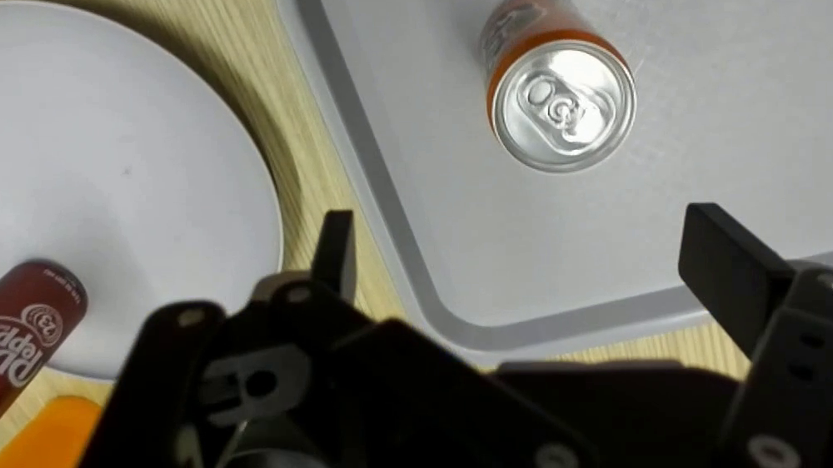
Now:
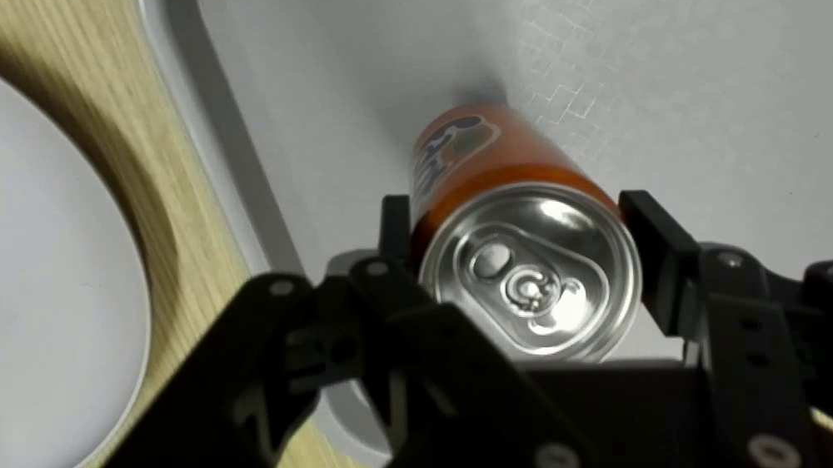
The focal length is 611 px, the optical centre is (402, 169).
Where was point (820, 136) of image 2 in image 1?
out of view
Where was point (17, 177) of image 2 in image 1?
[181, 129]
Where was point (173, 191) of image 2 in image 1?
[298, 139]
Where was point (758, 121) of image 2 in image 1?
[791, 77]
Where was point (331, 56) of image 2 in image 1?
[424, 29]
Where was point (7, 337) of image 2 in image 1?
[173, 252]
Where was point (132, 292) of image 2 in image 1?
[268, 218]
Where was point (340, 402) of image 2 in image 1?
[429, 307]
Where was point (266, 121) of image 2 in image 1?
[372, 83]
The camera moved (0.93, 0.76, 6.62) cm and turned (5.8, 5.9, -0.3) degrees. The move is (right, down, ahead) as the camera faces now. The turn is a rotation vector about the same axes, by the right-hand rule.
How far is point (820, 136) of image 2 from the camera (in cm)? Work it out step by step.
Match in image 1: out of view, so can't triangulate
Depth ≈ 27.8 cm
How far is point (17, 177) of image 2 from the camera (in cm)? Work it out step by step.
Match in image 1: (181, 129)
Lens distortion: small
Corrected for the turn = (181, 129) rotated by (-5.8, -5.9, 0.3) degrees = (107, 189)
Shift in x = 107 − 17 = 90 px
Pixels from centre = 107 − 402 = -295 px
Depth = (focal length × move right − pixels from centre × move ahead) / shift = (611 × 0.93 − (-295) × 6.62) / 90 = (568.23 − (-1952.9)) / 90 = 2521.13 / 90 = 28.0 cm
